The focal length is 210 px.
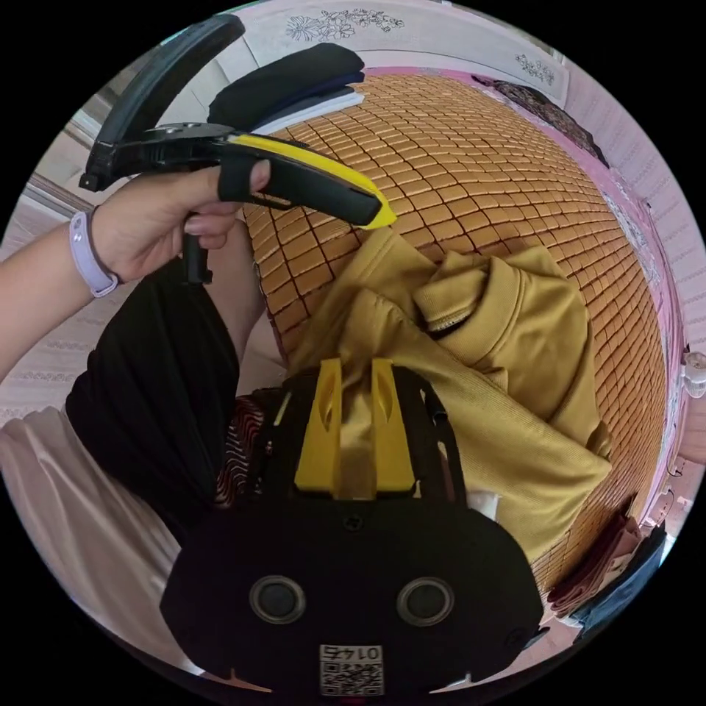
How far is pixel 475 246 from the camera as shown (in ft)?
0.577

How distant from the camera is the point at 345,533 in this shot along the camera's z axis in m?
0.041

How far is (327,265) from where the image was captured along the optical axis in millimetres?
192

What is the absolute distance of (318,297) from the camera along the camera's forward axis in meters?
0.192

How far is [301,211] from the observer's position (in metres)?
0.204

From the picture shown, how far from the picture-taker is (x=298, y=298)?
0.647ft

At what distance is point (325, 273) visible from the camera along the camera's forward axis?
192 mm
